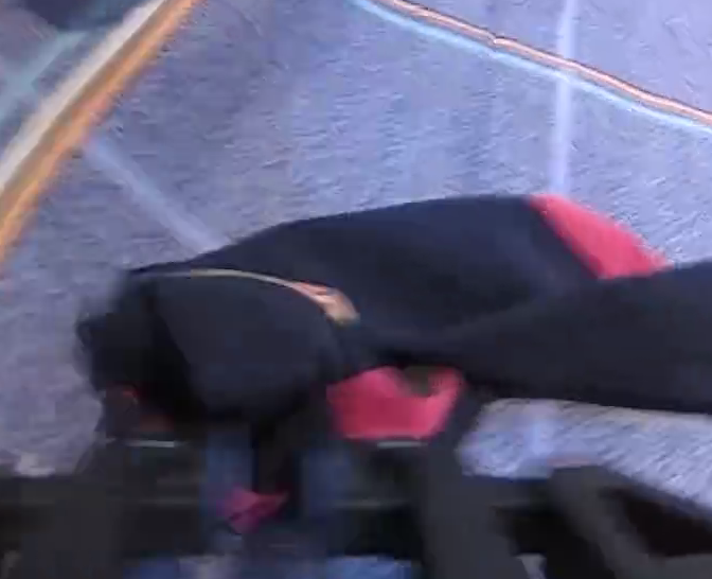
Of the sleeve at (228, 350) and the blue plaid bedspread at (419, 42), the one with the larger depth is the blue plaid bedspread.
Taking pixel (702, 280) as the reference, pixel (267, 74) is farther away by 5.9 cm.
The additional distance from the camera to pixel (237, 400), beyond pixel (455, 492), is 5.7 cm.
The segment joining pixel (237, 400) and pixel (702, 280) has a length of 13.5 cm.
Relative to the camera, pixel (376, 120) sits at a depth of 27.9 cm.
